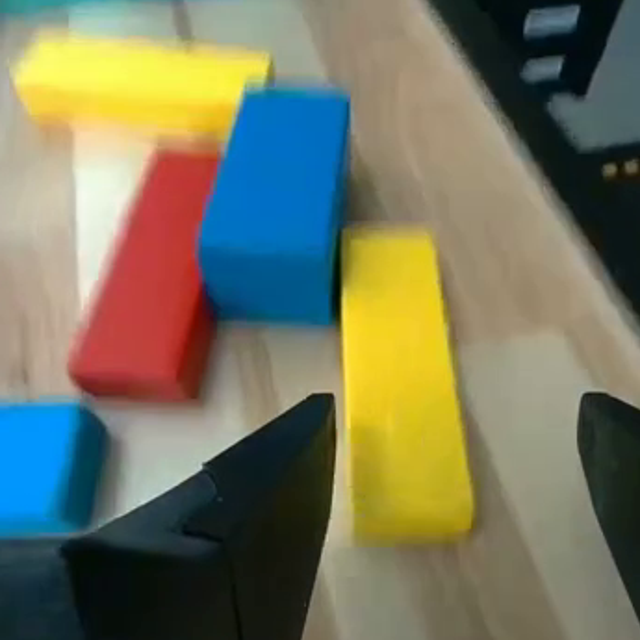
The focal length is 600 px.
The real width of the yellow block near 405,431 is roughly 0.024m.
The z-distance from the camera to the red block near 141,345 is 0.131m.
